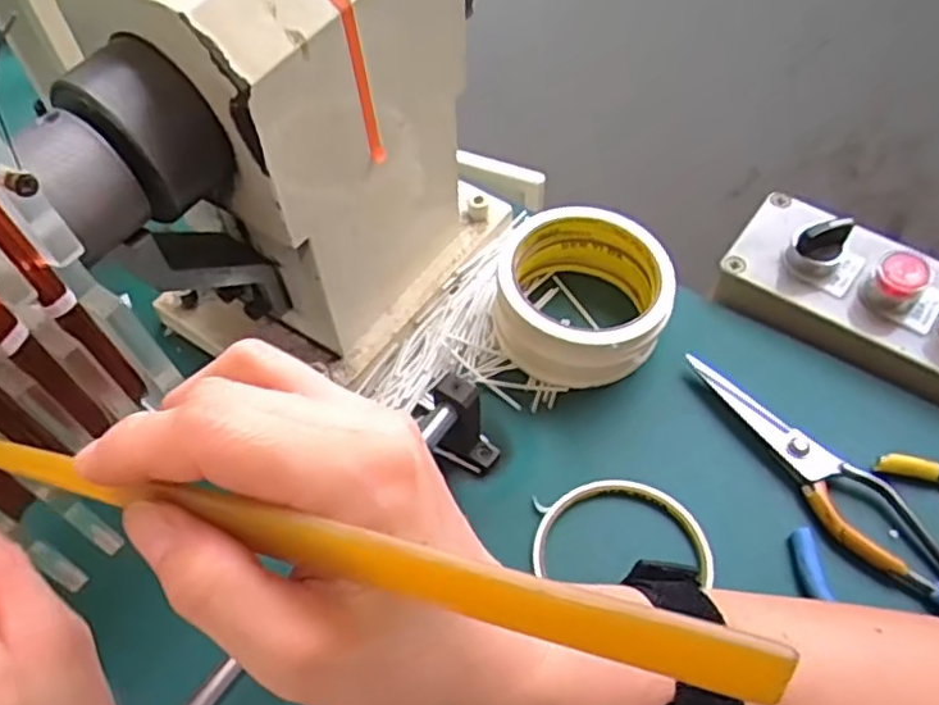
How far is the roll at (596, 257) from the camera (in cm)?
42.1
